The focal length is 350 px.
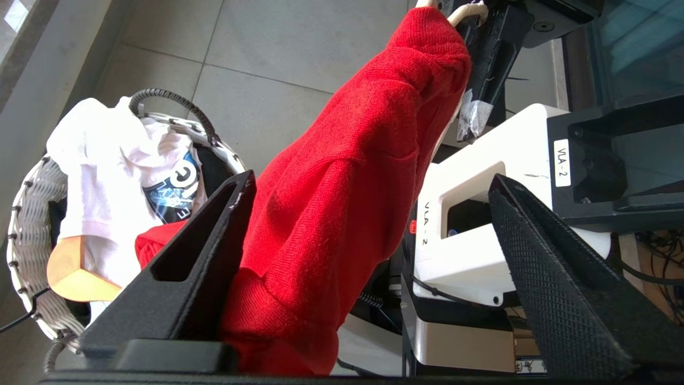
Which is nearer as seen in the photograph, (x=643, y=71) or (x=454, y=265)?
(x=454, y=265)

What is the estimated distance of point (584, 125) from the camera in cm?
27.8

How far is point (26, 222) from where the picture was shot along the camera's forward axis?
0.51m

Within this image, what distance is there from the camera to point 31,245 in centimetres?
51.4

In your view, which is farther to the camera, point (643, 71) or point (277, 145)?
point (643, 71)

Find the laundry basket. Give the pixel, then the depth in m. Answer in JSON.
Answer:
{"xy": [32, 224], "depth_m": 0.519}

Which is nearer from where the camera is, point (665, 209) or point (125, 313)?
point (125, 313)

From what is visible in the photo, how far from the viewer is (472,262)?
362 mm

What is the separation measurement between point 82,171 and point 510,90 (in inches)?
50.79

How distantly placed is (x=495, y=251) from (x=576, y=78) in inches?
50.62

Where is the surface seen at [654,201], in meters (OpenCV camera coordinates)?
(0.206, 0.002, 0.229)

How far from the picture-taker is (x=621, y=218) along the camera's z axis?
0.25 m

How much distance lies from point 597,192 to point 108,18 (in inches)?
44.47

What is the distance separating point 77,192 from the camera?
0.51 metres

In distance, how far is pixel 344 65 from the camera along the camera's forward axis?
43.93 inches

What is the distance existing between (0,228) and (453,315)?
87.0 cm

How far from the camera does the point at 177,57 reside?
98.5 cm

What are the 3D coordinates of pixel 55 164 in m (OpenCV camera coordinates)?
(-0.441, -0.052, 0.526)

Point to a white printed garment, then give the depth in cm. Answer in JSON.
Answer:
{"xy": [107, 176], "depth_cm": 53.1}
